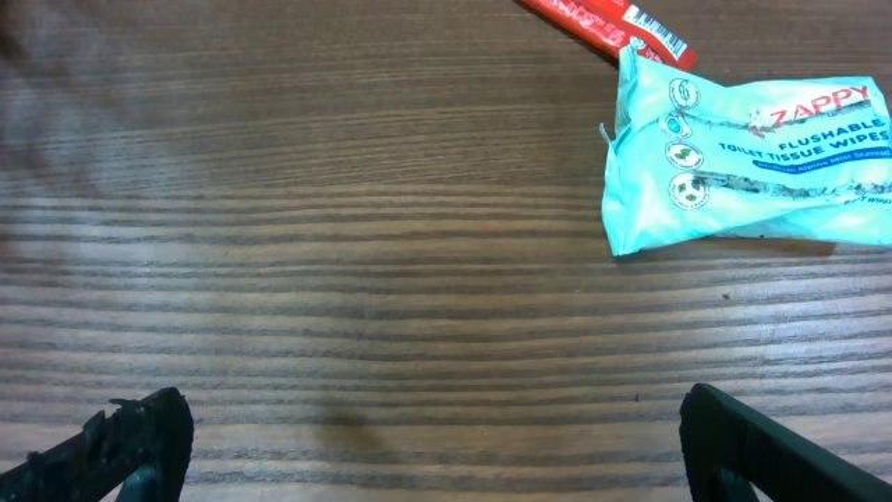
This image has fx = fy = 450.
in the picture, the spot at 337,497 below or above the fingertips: below
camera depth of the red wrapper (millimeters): 205
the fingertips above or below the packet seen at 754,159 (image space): below
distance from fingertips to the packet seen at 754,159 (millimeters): 156
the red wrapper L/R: right
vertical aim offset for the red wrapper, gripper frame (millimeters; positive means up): +76
